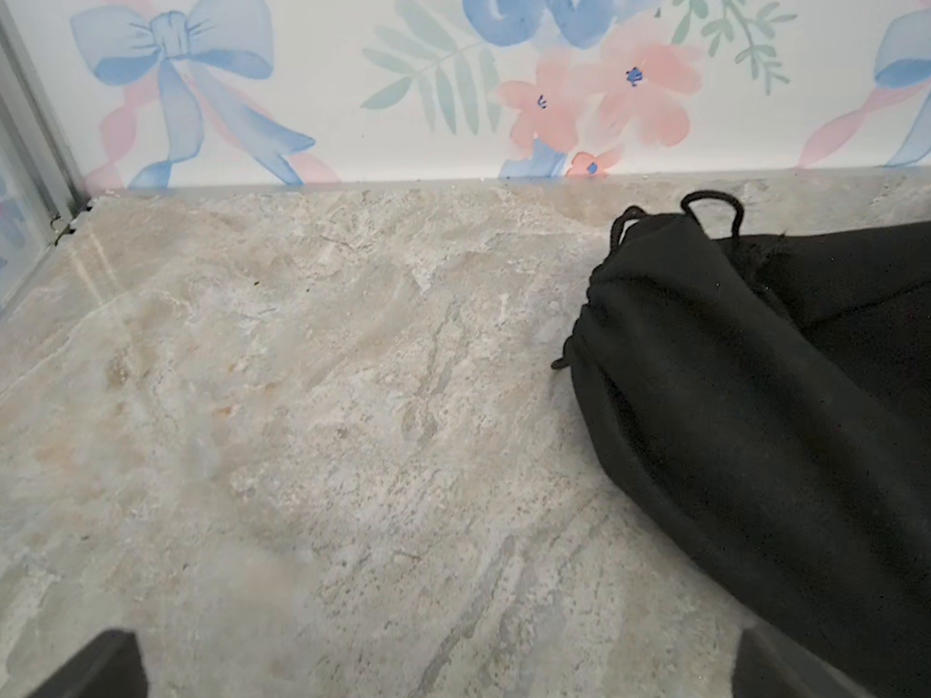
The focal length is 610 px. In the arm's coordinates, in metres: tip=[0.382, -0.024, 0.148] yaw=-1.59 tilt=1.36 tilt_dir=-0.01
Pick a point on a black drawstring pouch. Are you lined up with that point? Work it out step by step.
Black drawstring pouch: at (894, 417)
Spot straight below the gripper: below the image
Gap right in the image ≈ 0.147 m
Gap up in the image ≈ 0.093 m
Image right, in the arm's axes = (cos(yaw), sin(yaw)) = (cos(-1.59), sin(-1.59)) = (-0.019, -1.000)
Image up, in the arm's axes = (-sin(yaw), cos(yaw)) = (1.000, -0.019)
Move = gap right × image right + gap up × image up = 0.147 × (-0.019, -1.000) + 0.093 × (1.000, -0.019) = (0.090, -0.149) m
New position = tip + move = (0.382, -0.024) + (0.090, -0.149) = (0.472, -0.173) m
Length of the move = √(0.090² + (-0.149)²) = 0.174 m
Lined up (within 0.02 m)? 0.174 ≥ 0.02, so no
